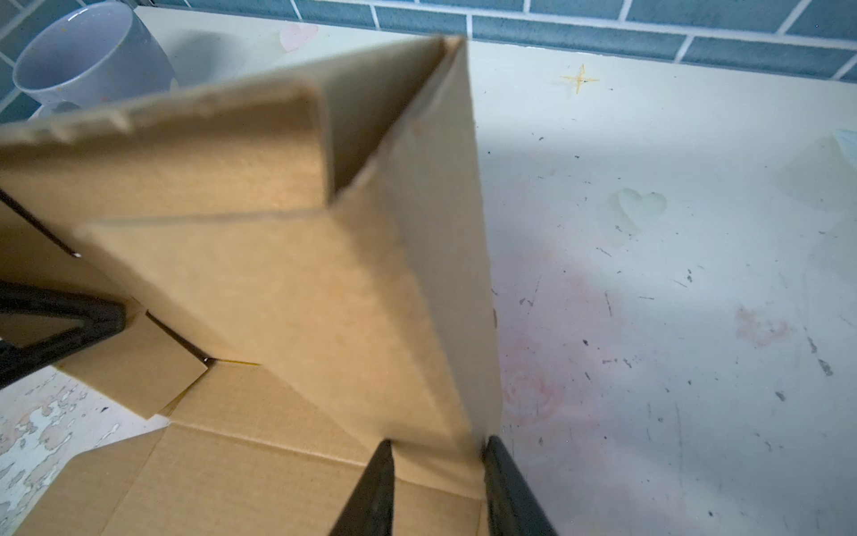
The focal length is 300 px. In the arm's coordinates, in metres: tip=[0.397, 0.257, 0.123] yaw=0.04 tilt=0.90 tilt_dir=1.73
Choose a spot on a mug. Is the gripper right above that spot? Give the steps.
Mug: pixel (93, 71)
Where the gripper would land: (458, 439)
Offset right in the image ~ -0.304 m
Offset up in the image ~ 0.275 m
Image right, in the arm's axes = (cos(yaw), sin(yaw)) = (cos(0.04), sin(0.04)) = (0.999, 0.040)
Image up, in the arm's axes = (-sin(yaw), cos(yaw)) = (-0.040, 0.999)
Move = offset right * image right + offset up * image up = -0.304 * (0.999, 0.040) + 0.275 * (-0.040, 0.999) = (-0.315, 0.263) m
Target = tip + move = (0.397, 0.257) + (-0.315, 0.263) = (0.082, 0.520) m
Length of the move = sqrt((-0.315)**2 + 0.263**2) = 0.410 m
Lined up (within 0.02 m)? 0.410 >= 0.02, so no
